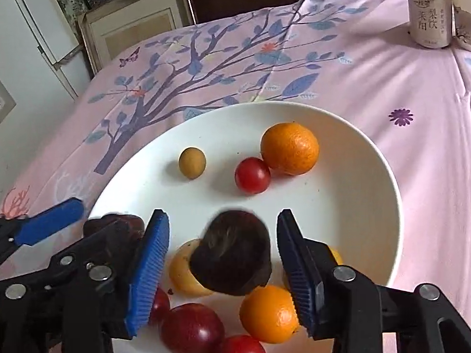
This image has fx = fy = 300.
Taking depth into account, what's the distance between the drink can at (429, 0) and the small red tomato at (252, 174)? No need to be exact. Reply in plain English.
roughly 31 cm
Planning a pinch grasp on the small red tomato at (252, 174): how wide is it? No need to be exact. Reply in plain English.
roughly 3 cm
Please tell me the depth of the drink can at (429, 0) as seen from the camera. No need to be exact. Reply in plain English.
It's 27 cm away.
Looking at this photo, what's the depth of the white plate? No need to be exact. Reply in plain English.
Depth: 20 cm.
